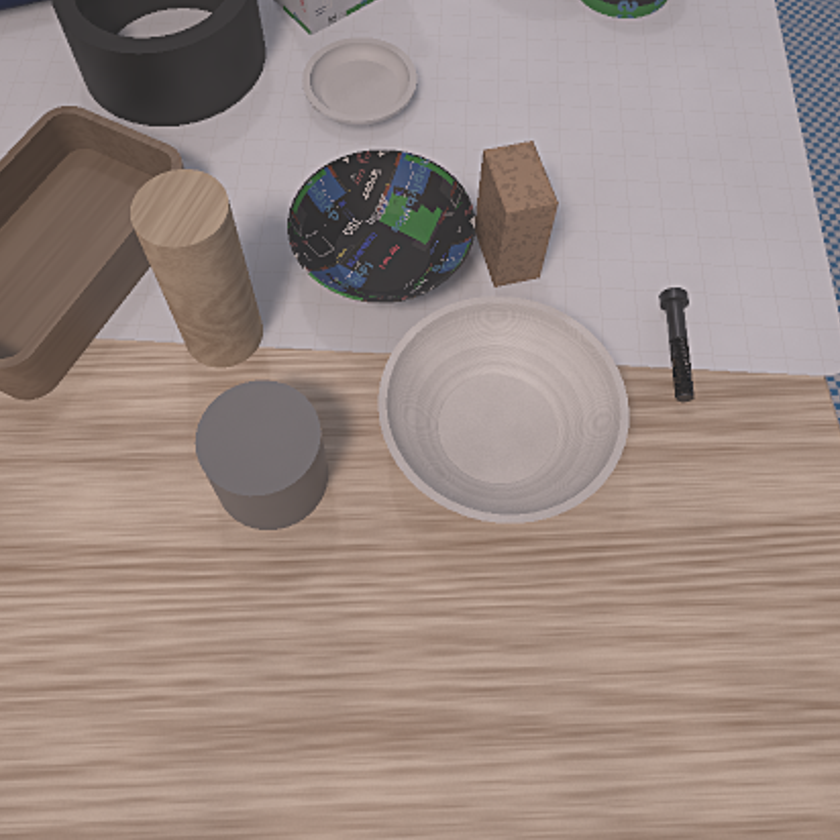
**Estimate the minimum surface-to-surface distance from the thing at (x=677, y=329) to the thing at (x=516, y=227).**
about 5 cm

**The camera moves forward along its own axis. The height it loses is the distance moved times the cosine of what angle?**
about 24°

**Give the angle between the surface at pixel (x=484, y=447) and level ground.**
about 0°

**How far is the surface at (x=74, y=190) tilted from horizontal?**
about 0°

